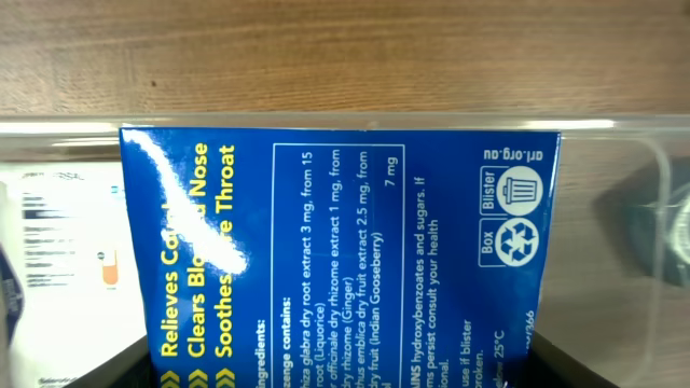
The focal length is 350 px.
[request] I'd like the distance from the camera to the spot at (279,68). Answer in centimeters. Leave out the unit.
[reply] 18.9
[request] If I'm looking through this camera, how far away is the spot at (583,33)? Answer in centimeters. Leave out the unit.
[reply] 22.0
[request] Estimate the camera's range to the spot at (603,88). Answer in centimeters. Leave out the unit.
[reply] 22.6
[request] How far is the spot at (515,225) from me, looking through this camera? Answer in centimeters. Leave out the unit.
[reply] 6.4
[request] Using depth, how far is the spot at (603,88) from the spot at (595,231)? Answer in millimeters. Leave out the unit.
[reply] 94
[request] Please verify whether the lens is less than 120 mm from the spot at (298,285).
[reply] yes
